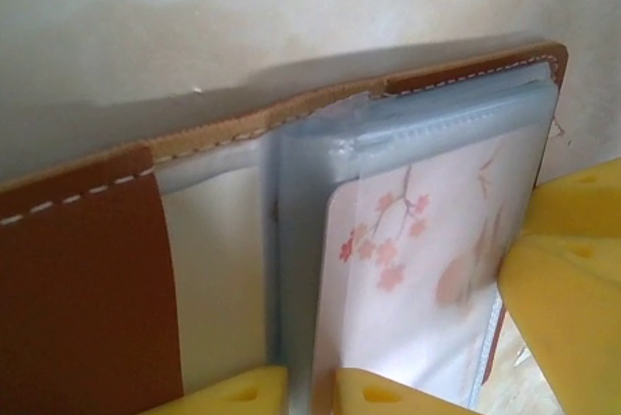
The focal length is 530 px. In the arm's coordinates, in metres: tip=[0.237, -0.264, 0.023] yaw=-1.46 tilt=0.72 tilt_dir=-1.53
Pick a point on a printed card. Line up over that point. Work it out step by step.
Printed card: pixel (411, 262)
Spot straight below the gripper: (311, 393)
Gap right in the picture ≈ 0.020 m
Gap up in the picture ≈ 0.022 m
Picture right, in the arm's axes = (cos(yaw), sin(yaw)) = (cos(-1.46), sin(-1.46)) = (0.111, -0.994)
Picture up, in the arm's axes = (-sin(yaw), cos(yaw)) = (0.994, 0.111)
Move = gap right · picture right + gap up · picture up = 0.020 · (0.111, -0.994) + 0.022 · (0.994, 0.111) = (0.024, -0.017) m
Target = tip + move = (0.237, -0.264) + (0.024, -0.017) = (0.261, -0.281) m
Distance to move = √(0.024² + (-0.017)²) = 0.029 m
Lined up to begin with (within 0.02 m)? 0.029 ≥ 0.02, so no
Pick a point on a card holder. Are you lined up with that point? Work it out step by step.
Card holder: pixel (19, 316)
Spot straight below the gripper: (311, 393)
Gap right in the picture ≈ -0.039 m
Gap up in the picture ≈ 0.038 m
Picture right, in the arm's axes = (cos(yaw), sin(yaw)) = (cos(-1.46), sin(-1.46)) = (0.111, -0.994)
Picture up, in the arm's axes = (-sin(yaw), cos(yaw)) = (0.994, 0.111)
Move = gap right · picture right + gap up · picture up = -0.039 · (0.111, -0.994) + 0.038 · (0.994, 0.111) = (0.033, 0.043) m
Target = tip + move = (0.237, -0.264) + (0.033, 0.043) = (0.270, -0.221) m
Distance to move = √(0.033² + 0.043²) = 0.054 m
Lined up (within 0.02 m)? 0.054 ≥ 0.02, so no
